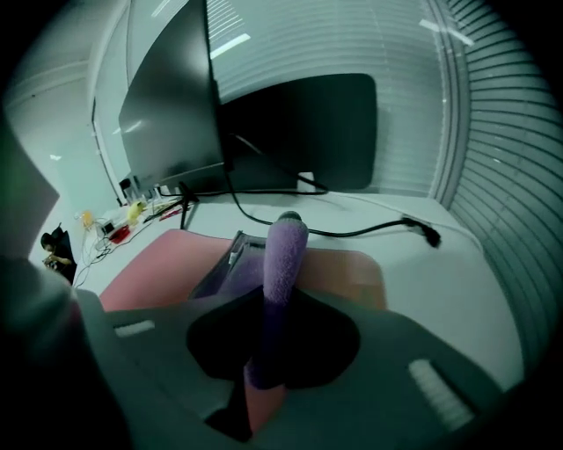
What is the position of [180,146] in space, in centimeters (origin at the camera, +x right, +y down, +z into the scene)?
(-18.9, -14.5, 20.0)

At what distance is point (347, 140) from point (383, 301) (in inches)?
10.93

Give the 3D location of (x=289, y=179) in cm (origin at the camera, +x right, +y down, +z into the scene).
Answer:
(2.6, -10.7, 32.9)

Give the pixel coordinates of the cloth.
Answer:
(283,264)

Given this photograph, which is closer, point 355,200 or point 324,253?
point 324,253

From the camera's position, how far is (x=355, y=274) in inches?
5.51

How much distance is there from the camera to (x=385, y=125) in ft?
0.723

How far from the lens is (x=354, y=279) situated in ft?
0.446

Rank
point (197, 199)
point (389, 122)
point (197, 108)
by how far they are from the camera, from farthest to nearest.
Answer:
point (197, 199) > point (389, 122) > point (197, 108)

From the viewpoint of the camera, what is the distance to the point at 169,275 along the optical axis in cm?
17.2

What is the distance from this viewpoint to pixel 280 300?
0.093 m

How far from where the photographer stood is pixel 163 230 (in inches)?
12.16

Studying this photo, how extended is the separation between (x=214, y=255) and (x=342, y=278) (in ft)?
0.623

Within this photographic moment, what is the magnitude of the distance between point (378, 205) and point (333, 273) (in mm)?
208

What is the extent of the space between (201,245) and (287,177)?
0.816 feet

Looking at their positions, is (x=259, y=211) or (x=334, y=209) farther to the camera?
(x=259, y=211)

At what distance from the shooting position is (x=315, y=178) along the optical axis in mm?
304

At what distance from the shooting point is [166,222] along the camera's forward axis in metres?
0.347
